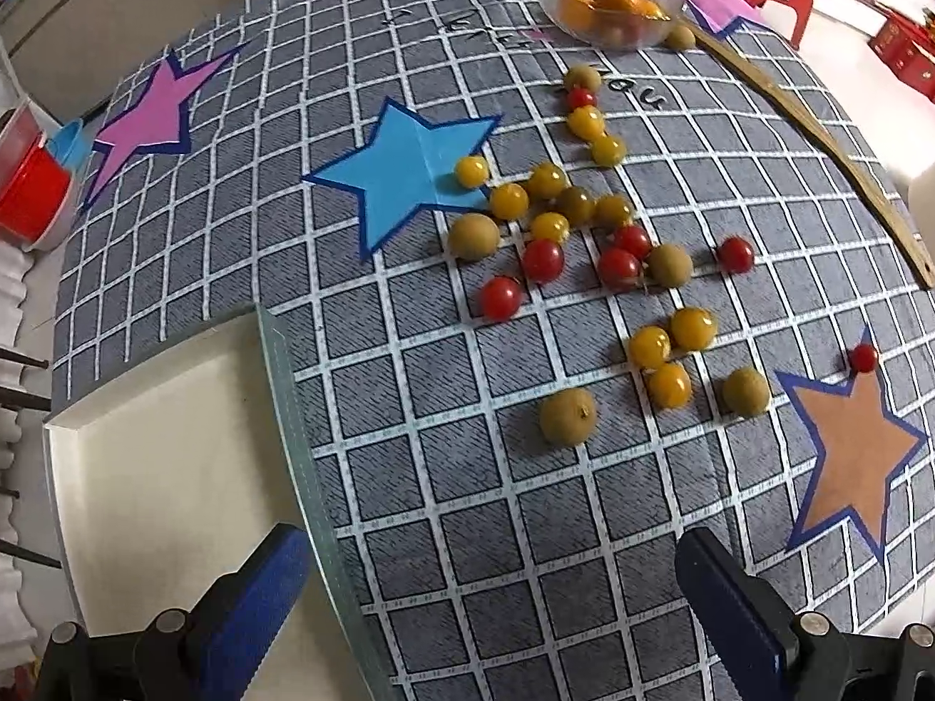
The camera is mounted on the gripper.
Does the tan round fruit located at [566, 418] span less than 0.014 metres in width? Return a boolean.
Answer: false
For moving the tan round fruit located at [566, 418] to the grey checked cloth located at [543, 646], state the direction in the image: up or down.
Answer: down
